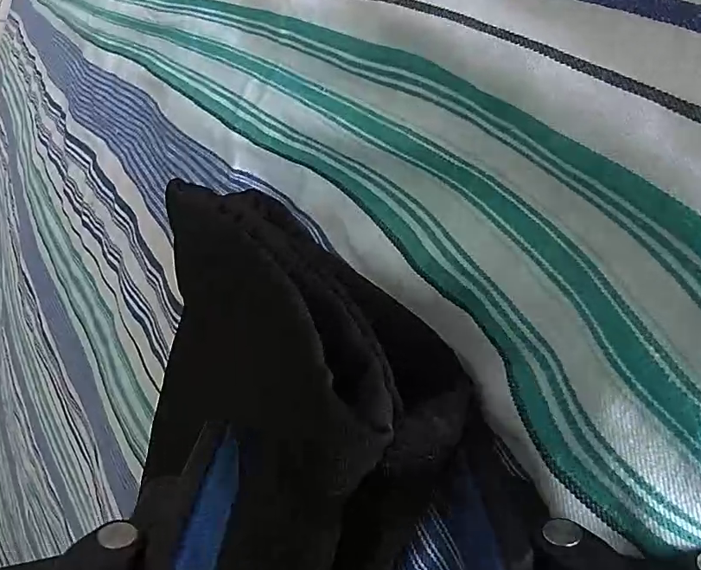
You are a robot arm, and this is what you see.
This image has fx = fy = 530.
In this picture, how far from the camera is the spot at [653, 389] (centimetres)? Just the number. 7.4
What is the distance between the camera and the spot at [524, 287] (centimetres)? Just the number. 9.7
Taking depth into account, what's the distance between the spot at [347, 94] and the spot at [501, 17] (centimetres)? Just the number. 5.6
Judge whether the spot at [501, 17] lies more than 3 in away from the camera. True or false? true
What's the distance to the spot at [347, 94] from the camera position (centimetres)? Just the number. 14.7
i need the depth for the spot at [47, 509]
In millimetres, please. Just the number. 558
